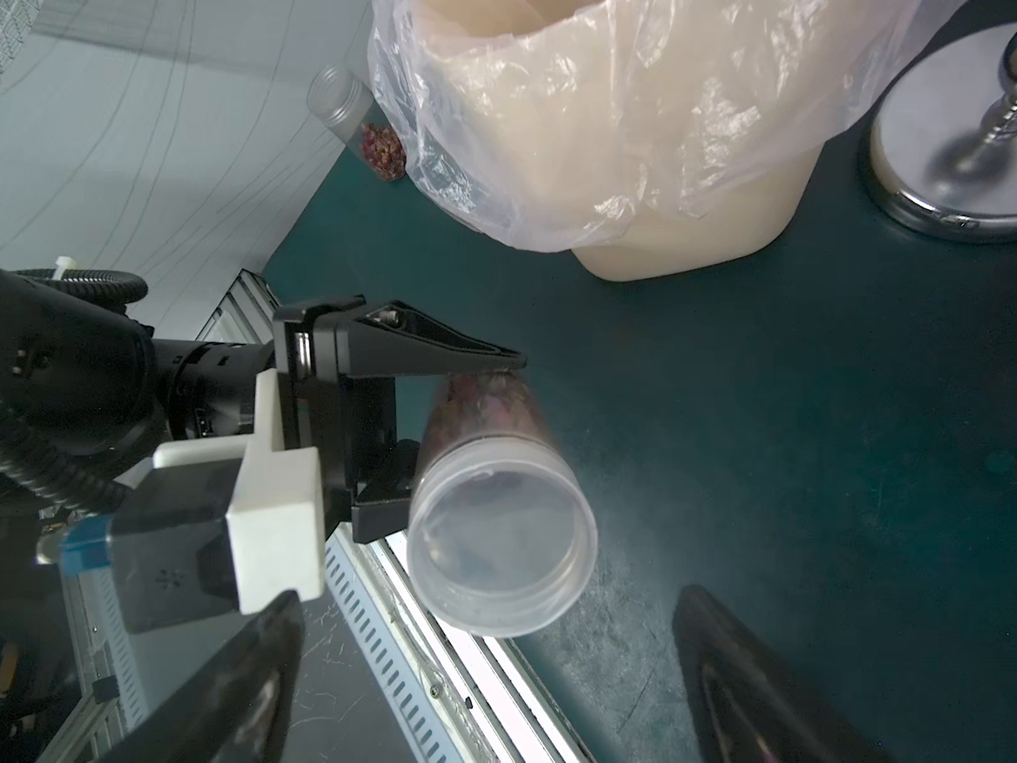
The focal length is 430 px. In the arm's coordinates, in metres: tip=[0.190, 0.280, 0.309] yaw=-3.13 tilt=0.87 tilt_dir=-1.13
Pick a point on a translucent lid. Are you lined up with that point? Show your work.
Translucent lid: pixel (498, 592)
Where the gripper would land if it went straight down: (547, 589)
Offset right in the image ~ -0.015 m
Offset up in the image ~ -0.001 m
Image right, in the arm's axes = (cos(yaw), sin(yaw)) = (cos(-3.13), sin(-3.13)) = (-1.000, -0.012)
Image up, in the arm's axes = (-sin(yaw), cos(yaw)) = (0.012, -1.000)
Move = offset right * image right + offset up * image up = -0.015 * (-1.000, -0.012) + (-0.001) * (0.012, -1.000) = (0.015, 0.001) m
Target = tip + move = (0.190, 0.280) + (0.015, 0.001) = (0.205, 0.281) m
Length of the move = sqrt(0.015**2 + 0.001**2) = 0.015 m
Lined up (within 0.02 m)? 0.015 < 0.02, so yes
